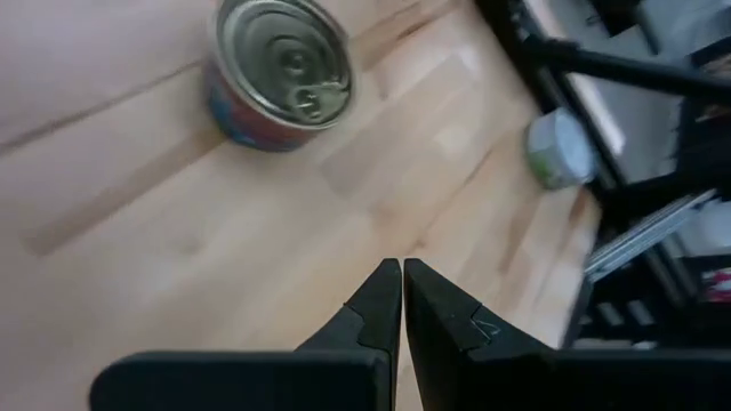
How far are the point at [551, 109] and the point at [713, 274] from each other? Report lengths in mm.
Approximately 390 mm
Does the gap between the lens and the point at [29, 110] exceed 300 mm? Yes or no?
No
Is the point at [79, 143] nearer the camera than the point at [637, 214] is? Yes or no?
Yes
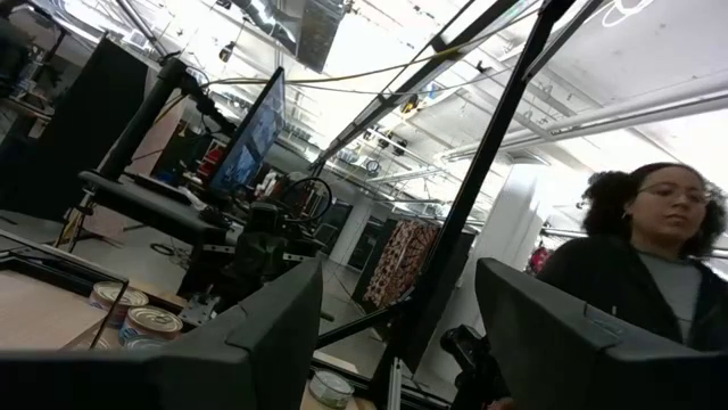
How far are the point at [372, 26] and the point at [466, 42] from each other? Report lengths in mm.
Approximately 1349 mm
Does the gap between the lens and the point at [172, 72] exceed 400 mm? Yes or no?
Yes
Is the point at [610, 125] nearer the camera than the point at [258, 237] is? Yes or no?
No
